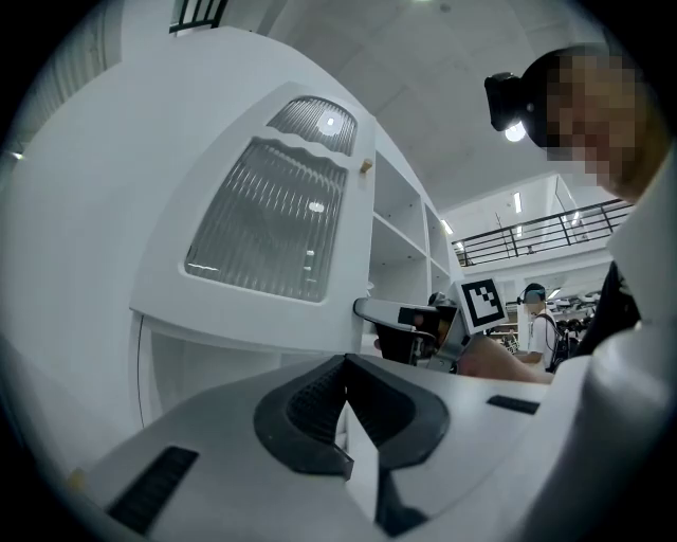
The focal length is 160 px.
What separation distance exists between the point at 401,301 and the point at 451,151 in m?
5.231

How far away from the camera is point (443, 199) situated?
4.518 meters

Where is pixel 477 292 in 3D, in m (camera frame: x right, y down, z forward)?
(0.163, 0.025, 0.157)

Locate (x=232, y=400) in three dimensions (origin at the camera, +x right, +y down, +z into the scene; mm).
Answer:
(-47, 55, 49)

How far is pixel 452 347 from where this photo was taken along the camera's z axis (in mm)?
146

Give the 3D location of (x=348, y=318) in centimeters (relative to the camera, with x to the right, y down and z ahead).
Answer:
(1.0, 6.5, 22.0)

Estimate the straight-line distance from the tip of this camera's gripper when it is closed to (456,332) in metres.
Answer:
0.125

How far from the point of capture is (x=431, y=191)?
447.9cm

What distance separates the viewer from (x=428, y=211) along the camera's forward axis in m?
0.723

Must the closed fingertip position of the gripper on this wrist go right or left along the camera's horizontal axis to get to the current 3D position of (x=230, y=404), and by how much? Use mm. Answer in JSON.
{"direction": "left", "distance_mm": 53}

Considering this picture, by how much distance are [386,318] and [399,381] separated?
4.99 inches

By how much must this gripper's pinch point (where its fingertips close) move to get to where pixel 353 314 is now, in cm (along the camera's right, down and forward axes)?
(1.0, 0.8, 11.4)

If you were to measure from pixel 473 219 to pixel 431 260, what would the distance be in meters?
5.905

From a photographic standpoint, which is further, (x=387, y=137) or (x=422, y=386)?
(x=387, y=137)

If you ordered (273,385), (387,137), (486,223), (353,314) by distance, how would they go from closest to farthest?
(273,385)
(353,314)
(387,137)
(486,223)

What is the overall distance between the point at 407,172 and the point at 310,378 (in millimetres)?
1751

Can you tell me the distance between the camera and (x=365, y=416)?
81mm

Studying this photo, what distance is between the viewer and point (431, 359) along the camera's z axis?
16.5 centimetres

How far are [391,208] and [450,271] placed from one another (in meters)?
0.445

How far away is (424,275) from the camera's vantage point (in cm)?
55.5

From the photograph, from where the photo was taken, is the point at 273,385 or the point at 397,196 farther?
the point at 397,196

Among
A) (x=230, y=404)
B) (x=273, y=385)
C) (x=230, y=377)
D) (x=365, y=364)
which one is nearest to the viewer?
(x=230, y=404)

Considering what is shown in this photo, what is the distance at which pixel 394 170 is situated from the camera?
0.567 metres

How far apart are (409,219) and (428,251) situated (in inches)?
7.31

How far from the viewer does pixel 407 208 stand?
708 mm

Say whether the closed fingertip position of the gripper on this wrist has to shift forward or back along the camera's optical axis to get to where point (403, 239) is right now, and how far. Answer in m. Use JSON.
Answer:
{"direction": "forward", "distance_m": 0.381}

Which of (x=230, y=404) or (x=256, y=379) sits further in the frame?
(x=256, y=379)
